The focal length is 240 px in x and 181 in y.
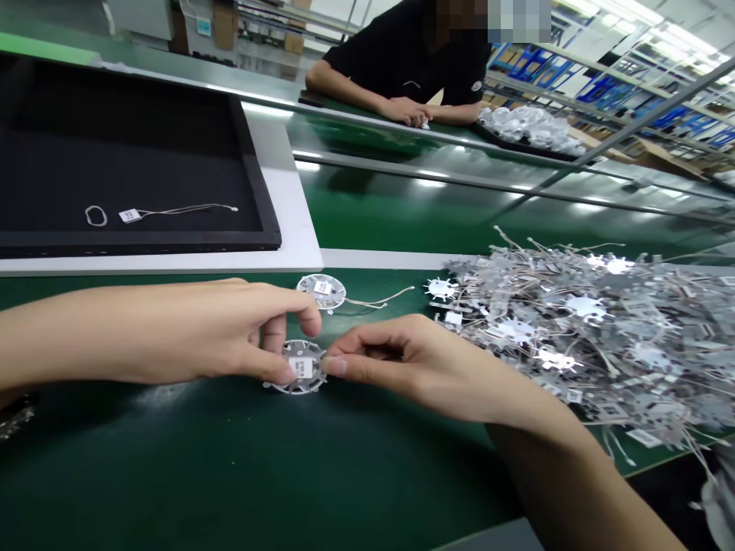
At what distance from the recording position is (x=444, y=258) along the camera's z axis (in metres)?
0.394

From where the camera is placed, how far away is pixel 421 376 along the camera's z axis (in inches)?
5.70

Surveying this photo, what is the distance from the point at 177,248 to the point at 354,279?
20.3 cm

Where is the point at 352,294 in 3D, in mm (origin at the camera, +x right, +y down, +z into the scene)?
(-18, 29, 288)

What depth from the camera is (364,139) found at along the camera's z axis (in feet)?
2.215

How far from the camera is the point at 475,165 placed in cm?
120.6

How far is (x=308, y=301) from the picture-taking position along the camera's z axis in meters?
0.150

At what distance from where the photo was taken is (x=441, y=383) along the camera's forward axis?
0.143 m

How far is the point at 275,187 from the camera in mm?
306

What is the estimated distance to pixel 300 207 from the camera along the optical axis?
30.7 centimetres

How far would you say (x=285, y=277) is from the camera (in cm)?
26.8

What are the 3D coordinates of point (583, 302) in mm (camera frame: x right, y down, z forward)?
(224, 38, 322)

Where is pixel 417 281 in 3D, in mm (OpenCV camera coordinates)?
(63, 10, 346)

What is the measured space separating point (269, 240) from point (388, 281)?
168 millimetres
